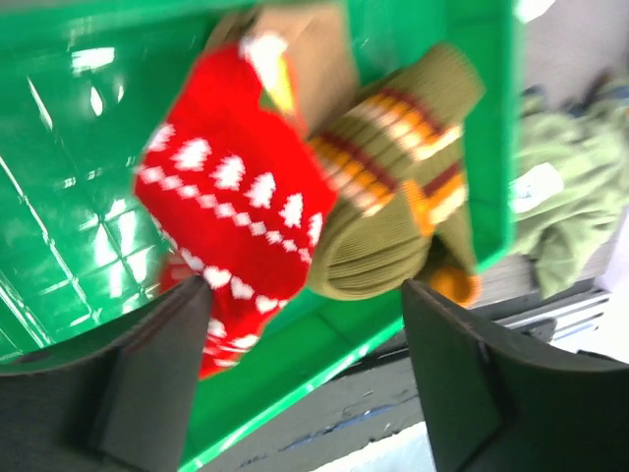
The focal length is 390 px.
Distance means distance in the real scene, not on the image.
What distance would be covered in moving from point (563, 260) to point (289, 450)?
372mm

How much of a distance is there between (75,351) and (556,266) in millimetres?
523

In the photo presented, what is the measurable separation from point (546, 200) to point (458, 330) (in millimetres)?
354

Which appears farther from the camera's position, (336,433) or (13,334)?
(336,433)

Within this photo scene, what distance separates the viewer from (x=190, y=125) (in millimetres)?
146

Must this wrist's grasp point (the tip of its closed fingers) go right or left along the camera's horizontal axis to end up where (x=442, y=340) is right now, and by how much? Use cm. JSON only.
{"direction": "right", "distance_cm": 3.8}

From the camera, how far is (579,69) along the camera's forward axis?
0.43 metres

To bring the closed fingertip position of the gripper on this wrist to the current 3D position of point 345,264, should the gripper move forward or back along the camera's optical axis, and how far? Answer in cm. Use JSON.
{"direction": "forward", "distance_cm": 11.4}

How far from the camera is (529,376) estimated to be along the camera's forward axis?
0.06 metres

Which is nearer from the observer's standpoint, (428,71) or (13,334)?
(13,334)

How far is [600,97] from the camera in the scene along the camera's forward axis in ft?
1.45

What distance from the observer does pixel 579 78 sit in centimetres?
43.5

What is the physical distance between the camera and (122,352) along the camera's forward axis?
0.256ft

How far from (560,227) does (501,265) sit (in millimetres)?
77

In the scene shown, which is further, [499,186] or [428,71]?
[499,186]

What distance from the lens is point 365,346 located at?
0.923ft

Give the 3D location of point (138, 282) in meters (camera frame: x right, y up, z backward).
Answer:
(-0.110, -0.028, -0.238)

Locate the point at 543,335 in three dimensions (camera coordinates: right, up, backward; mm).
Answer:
(348, -150, -585)

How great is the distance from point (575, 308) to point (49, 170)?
2.469 ft

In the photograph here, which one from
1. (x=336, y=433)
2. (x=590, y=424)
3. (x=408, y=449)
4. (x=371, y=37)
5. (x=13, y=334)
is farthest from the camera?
(x=408, y=449)

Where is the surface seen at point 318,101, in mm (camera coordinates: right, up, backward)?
(2, 90, -256)

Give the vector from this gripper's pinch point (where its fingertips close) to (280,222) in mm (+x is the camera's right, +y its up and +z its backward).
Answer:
(-10, 24, -3)

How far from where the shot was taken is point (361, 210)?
22.4 centimetres

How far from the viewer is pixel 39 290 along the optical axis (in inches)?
8.25

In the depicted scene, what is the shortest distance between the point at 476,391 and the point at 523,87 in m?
0.40

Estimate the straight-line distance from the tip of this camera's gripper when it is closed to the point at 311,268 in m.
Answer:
0.08

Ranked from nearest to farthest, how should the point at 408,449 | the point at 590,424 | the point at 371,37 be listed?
the point at 590,424 → the point at 371,37 → the point at 408,449
